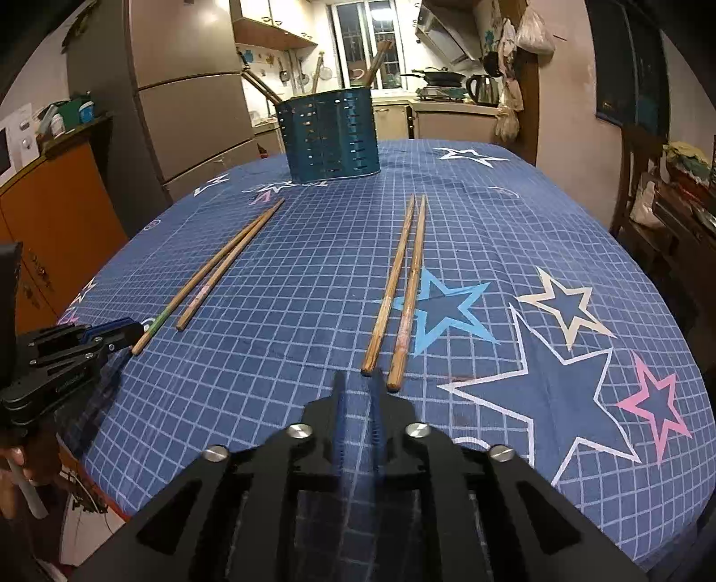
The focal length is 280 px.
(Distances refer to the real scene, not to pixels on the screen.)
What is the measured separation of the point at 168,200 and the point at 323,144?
68.1cm

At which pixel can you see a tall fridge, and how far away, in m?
[193, 103], 0.646 m

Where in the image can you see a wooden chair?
[636, 179]

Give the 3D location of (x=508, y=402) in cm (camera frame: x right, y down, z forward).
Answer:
(7.2, 4.6, 11.2)

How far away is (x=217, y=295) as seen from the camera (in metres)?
0.209

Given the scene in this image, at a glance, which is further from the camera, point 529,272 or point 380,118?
point 380,118

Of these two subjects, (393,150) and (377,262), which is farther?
(393,150)

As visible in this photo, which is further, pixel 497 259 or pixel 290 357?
pixel 497 259

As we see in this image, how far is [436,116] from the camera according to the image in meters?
1.170

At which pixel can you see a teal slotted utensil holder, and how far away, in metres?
[329, 134], 0.346 metres

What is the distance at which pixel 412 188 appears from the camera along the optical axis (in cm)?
32.5

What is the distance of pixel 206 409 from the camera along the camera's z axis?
0.130m

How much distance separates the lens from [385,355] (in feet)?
0.475

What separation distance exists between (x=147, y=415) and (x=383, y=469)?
0.153 meters

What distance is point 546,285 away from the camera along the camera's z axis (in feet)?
0.538

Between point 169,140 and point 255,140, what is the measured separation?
20.13 inches

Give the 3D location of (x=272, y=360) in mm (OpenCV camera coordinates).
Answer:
(-49, 32, 152)

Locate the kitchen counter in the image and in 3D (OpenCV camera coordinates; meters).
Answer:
(448, 108), at (0.484, -1.045, 1.132)

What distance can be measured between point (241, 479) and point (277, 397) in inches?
2.78

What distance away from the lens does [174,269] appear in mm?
264

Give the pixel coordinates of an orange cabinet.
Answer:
[58,233]

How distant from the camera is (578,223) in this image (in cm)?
22.6
